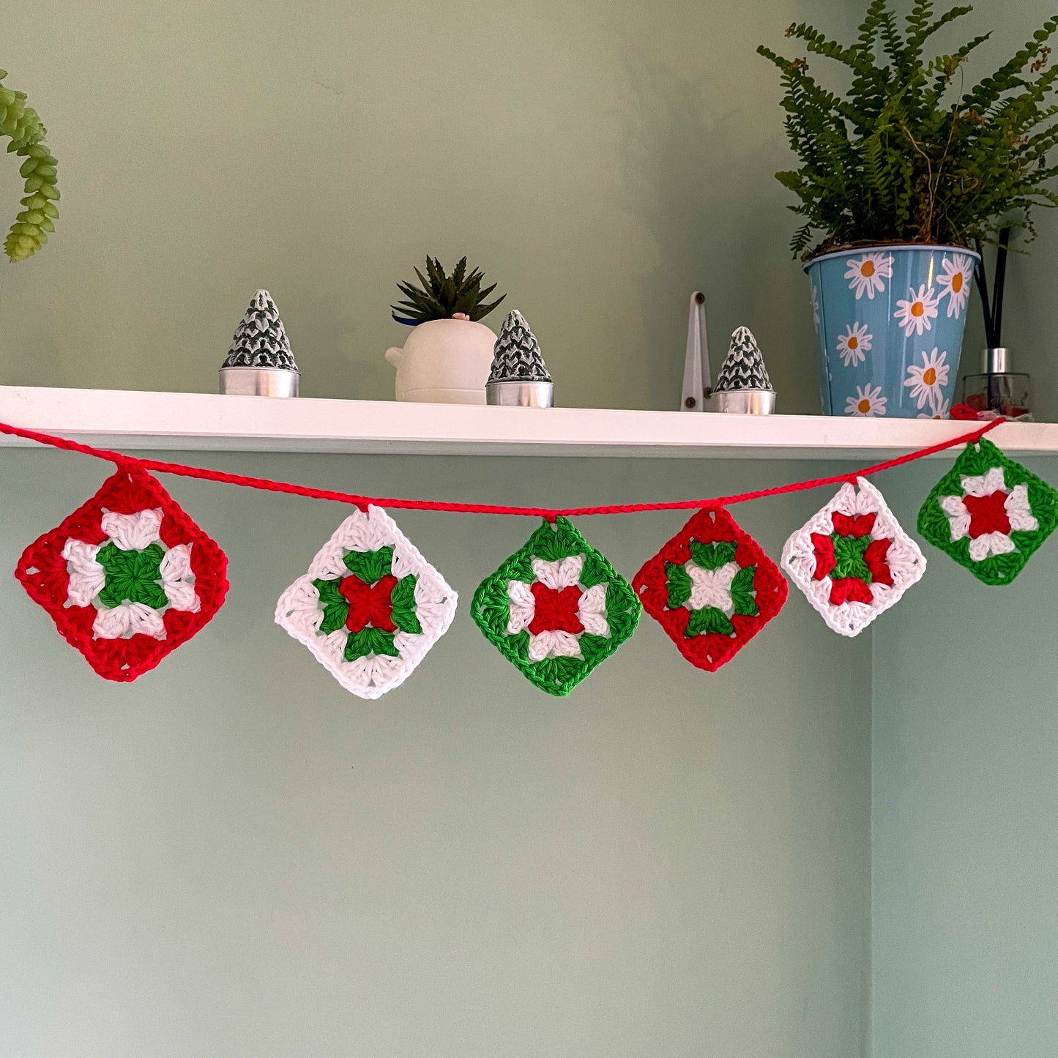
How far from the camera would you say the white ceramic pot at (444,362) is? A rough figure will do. 34 inches.
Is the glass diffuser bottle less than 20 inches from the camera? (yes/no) No.
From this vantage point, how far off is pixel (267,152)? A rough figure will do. 38 inches.
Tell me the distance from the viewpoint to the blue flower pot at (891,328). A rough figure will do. 38 inches.
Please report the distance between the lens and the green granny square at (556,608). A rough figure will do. 34 inches.
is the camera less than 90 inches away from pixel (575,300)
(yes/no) Yes.
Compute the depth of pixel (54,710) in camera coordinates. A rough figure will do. 36 inches.
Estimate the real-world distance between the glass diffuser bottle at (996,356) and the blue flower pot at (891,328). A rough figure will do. 4 inches.
